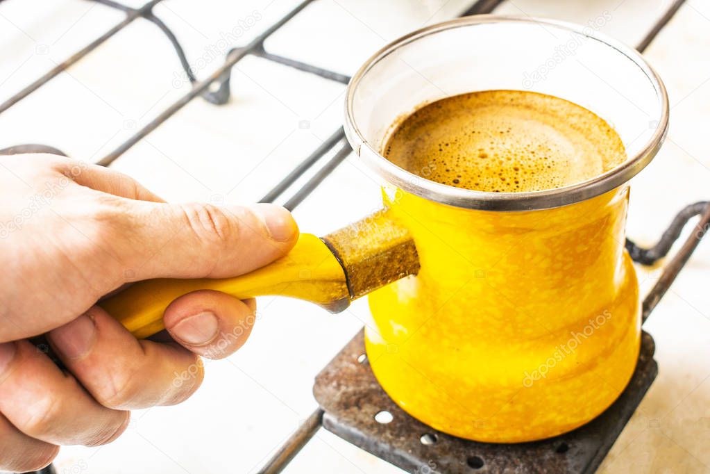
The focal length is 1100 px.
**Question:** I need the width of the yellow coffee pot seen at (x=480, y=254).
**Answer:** 10.0cm

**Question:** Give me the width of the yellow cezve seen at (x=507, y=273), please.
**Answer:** 9.9cm

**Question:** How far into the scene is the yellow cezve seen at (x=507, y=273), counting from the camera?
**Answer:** 29.2cm

